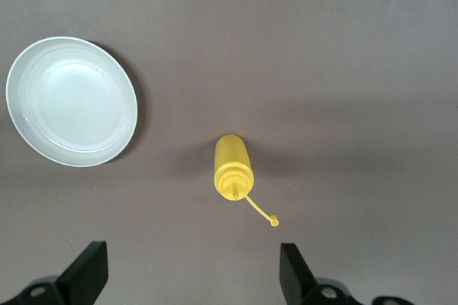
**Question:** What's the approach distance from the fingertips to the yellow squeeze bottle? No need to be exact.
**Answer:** 18 cm in the pointing direction.

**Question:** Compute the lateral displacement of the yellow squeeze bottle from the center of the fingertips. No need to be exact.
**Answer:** 3 cm to the right, more or less.

